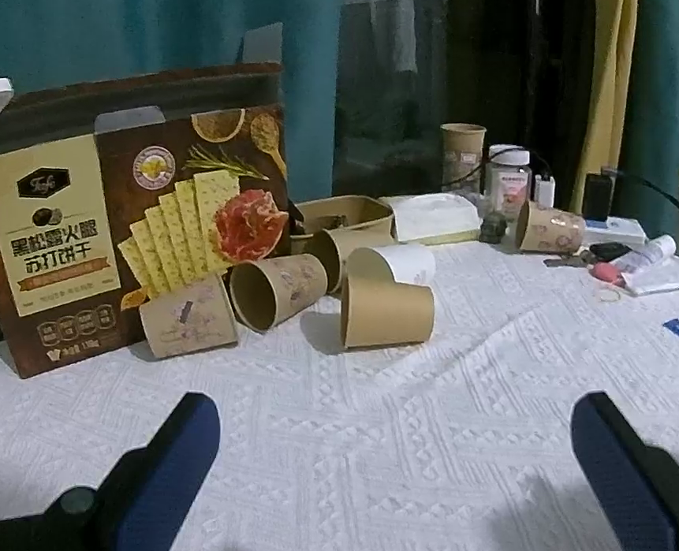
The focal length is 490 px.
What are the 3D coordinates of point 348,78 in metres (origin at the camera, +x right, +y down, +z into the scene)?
(0.018, -0.615, 1.433)

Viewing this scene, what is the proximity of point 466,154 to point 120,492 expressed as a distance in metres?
0.73

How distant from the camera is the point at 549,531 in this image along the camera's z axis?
9.91 inches

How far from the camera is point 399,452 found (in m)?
0.33

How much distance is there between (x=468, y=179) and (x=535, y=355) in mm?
391

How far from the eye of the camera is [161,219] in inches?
17.30

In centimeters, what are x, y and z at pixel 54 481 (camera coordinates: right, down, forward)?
(-21.5, 15.1, 29.2)

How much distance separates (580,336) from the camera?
1.448 feet

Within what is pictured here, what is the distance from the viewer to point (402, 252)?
19.64 inches

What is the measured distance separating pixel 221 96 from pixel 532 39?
3.104 ft

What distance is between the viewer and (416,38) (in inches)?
51.55

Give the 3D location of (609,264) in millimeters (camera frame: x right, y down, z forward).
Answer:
(345, -13, 556)

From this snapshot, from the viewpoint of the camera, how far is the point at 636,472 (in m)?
0.07

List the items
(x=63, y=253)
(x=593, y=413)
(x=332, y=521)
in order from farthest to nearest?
1. (x=63, y=253)
2. (x=332, y=521)
3. (x=593, y=413)

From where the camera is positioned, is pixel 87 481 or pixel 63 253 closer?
pixel 87 481

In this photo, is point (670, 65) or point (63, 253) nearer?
point (63, 253)

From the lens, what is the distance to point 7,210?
34.8 centimetres

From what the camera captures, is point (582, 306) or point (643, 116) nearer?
point (582, 306)

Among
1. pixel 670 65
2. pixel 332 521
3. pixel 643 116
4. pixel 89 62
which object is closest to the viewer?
pixel 332 521

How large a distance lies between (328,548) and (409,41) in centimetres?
139.1

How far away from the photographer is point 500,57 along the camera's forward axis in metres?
1.13

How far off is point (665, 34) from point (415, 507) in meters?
1.15

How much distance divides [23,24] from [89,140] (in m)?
0.18
